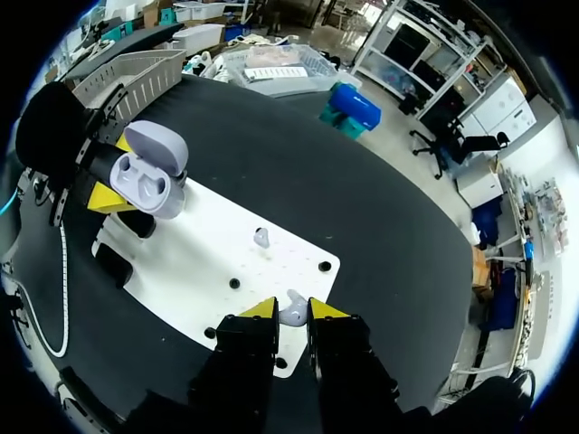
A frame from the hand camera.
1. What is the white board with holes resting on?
It is resting on a dark table.
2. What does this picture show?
A gripper with yellow-tipped fingers holds a small pale earbud over a white board with holes, with an open lavender earbud case nearby and a cluttered workshop in the background.
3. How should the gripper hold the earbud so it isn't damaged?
Gently, without squeezing hard
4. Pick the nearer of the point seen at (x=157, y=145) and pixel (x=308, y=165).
the point seen at (x=157, y=145)
